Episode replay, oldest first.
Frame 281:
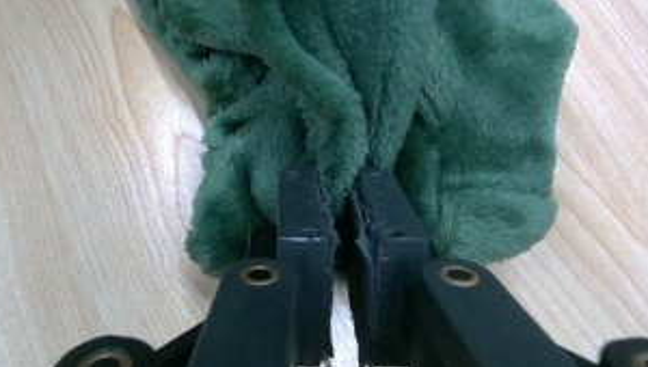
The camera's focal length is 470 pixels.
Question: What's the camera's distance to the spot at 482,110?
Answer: ~10.1 centimetres

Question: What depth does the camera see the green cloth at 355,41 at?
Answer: ~9.4 centimetres

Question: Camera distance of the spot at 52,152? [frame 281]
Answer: ~14.4 centimetres

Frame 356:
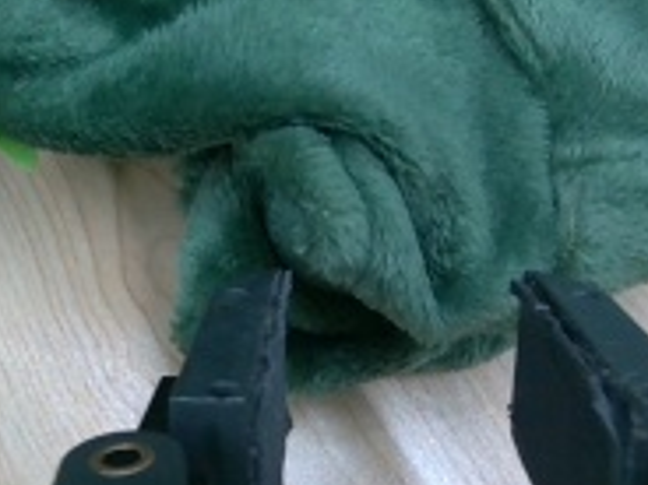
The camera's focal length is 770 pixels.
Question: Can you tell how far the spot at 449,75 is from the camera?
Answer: ~12.0 centimetres

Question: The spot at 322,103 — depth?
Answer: ~10.6 centimetres

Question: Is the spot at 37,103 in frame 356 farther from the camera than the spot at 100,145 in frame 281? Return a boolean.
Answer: false

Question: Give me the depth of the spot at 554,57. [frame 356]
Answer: ~12.4 centimetres

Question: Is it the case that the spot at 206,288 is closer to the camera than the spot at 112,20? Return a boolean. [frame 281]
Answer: true

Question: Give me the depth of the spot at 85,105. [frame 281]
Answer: ~15.1 centimetres

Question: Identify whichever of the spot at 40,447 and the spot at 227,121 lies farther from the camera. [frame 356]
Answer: the spot at 40,447

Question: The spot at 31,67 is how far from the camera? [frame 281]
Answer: ~15.1 centimetres

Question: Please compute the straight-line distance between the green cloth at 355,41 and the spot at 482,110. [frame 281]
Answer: ~3.1 centimetres

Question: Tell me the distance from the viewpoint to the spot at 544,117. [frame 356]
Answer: ~12.3 centimetres

